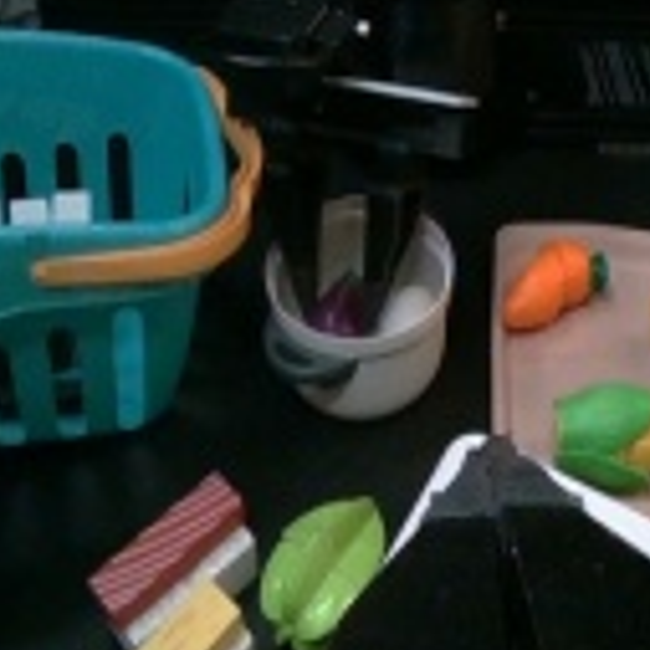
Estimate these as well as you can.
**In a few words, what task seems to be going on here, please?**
Sorting or moving toy food

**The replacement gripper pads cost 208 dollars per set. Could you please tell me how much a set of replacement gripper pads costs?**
A set of replacement gripper pads costs 208 dollars.

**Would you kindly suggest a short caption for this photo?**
Toy food on a dark table

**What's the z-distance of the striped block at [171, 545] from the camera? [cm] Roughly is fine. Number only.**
39

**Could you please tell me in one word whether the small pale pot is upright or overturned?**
Upright

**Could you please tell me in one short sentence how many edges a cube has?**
A cube has 12 edges.

